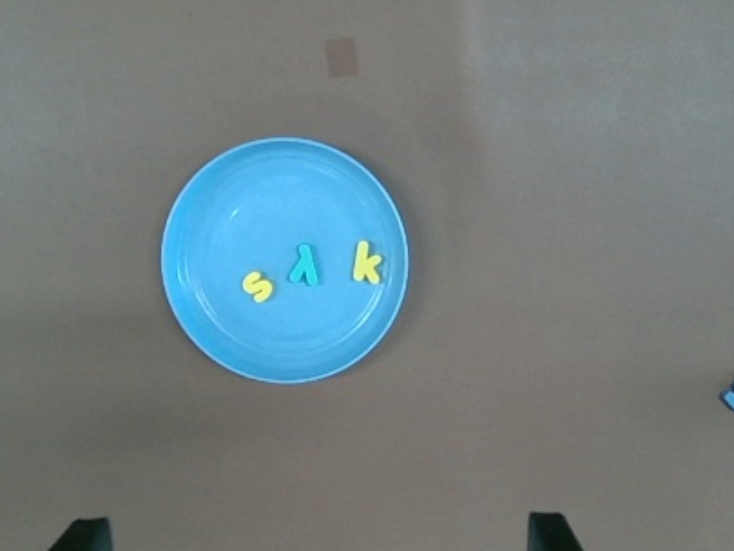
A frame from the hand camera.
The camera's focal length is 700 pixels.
Camera-to-spot at pixel (140, 497) range?
Roughly 24.2 inches from the viewpoint.
Tell me how far it is between the spot at pixel (582, 178) and the spot at pixel (140, 497).
18.3 inches
Give me the direct distance from the spot at pixel (521, 82) to the spot at pixel (252, 515).
Somewhere around 17.0 inches.
